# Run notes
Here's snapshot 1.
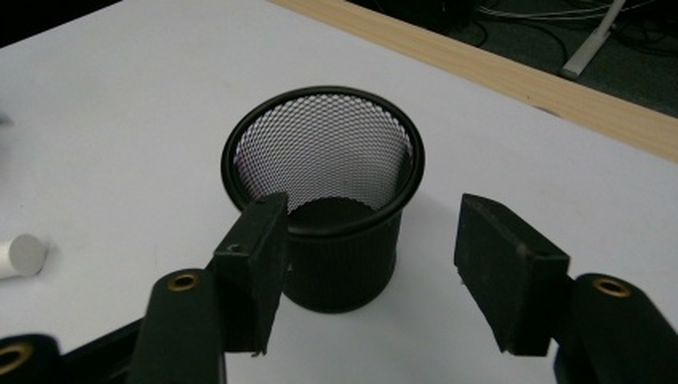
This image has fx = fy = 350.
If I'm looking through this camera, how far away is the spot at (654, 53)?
161.0 cm
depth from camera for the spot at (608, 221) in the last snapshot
24.6 cm
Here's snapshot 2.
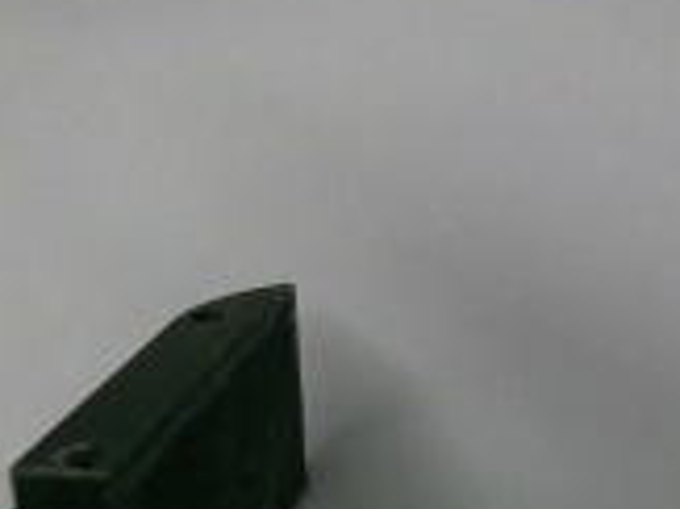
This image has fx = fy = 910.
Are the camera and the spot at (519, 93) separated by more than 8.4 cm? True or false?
true
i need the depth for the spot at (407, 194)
12.2 cm
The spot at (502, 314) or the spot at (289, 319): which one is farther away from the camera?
the spot at (502, 314)
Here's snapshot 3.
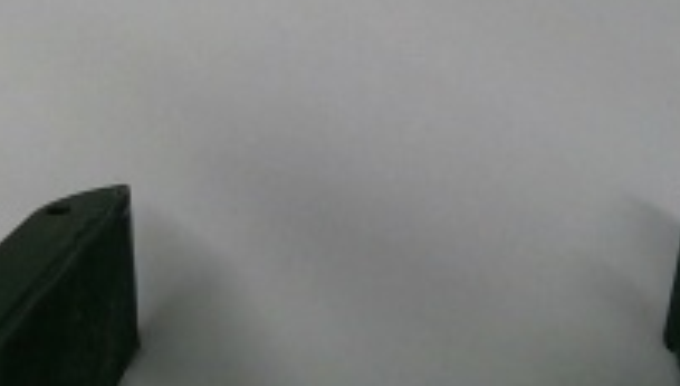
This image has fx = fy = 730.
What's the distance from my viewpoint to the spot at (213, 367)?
10.1 cm
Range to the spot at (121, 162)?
11.6 cm
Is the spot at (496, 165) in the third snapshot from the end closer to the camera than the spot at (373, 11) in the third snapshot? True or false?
false
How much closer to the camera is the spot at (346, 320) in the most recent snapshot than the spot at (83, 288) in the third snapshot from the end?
11.9 cm
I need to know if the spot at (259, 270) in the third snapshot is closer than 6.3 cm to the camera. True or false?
false
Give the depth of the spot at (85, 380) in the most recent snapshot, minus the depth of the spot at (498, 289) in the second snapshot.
-3.6 cm
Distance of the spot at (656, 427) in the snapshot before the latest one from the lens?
9.9 cm
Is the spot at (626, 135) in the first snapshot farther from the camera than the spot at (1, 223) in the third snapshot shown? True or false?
true
